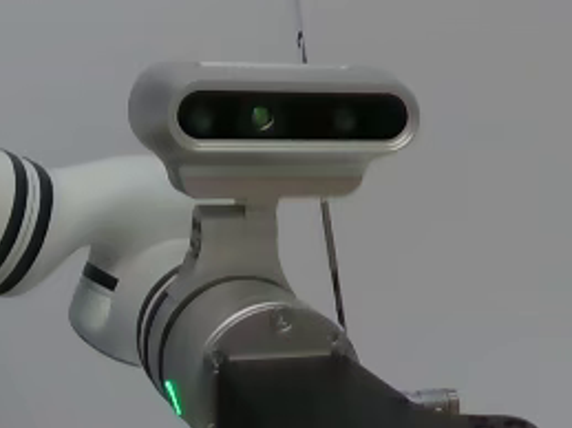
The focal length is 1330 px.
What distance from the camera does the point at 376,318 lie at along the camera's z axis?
862 mm

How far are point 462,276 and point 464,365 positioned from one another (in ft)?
0.190

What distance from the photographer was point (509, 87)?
847mm

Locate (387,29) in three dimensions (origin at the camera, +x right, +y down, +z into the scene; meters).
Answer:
(0.064, -0.116, 0.840)

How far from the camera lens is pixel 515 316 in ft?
2.838

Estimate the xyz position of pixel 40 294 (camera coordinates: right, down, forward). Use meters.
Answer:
(-0.154, 0.051, 0.842)

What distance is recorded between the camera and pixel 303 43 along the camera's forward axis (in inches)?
33.06

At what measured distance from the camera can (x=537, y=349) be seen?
868mm

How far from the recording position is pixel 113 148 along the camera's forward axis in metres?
0.840

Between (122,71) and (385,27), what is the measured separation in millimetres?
168

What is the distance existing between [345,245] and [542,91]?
15.8 cm

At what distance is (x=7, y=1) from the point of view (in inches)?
32.59

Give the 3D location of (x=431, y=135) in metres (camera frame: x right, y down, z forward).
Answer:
(0.093, -0.050, 0.849)

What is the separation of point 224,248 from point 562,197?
1.420ft

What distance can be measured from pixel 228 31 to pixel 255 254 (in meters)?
0.383

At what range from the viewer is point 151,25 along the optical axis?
83.4cm

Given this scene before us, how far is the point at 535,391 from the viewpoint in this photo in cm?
87.1
